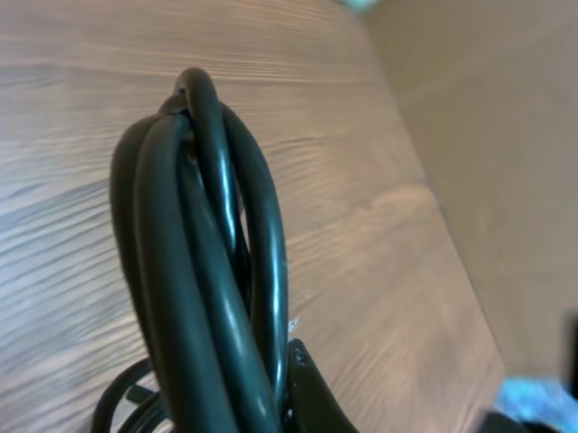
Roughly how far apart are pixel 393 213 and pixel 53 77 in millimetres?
510

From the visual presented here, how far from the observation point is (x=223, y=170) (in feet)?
0.252

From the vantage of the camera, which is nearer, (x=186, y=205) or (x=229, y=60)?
(x=186, y=205)

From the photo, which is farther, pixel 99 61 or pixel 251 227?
pixel 99 61

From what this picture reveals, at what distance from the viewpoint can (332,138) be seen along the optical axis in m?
0.589

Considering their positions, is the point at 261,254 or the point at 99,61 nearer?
the point at 261,254

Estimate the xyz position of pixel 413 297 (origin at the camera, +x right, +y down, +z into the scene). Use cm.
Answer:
(19.5, 12.8, 62.1)

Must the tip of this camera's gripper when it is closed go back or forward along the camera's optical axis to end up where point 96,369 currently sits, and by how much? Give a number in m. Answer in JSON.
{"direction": "forward", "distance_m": 0.182}

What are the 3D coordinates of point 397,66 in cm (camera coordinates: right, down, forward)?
(21.6, -29.7, 78.1)

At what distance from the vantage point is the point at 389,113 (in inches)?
29.92

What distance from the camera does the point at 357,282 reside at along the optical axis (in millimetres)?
530

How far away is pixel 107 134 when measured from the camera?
1.101ft

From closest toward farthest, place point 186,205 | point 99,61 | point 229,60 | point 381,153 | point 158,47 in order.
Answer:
point 186,205, point 99,61, point 158,47, point 229,60, point 381,153

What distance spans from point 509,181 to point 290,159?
0.437 metres

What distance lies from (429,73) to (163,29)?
52.4 cm

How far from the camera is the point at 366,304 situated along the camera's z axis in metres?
0.530

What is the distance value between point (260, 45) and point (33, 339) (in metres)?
0.442

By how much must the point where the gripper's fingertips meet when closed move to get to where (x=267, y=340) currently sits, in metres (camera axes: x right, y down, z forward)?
(0.000, -0.010, -0.021)

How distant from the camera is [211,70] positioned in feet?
1.474

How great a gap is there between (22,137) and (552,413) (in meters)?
0.960

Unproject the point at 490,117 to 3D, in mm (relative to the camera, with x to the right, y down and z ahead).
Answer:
(356, -175, 699)

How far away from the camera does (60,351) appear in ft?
0.865

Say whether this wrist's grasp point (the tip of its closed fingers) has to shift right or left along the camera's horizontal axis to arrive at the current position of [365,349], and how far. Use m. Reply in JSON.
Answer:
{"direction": "right", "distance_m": 0.101}

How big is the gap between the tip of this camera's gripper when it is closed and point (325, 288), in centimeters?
39.2

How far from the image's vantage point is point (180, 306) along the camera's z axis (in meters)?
0.053

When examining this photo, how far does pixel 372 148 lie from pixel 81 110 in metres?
0.471

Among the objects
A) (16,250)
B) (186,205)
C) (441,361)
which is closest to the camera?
(186,205)
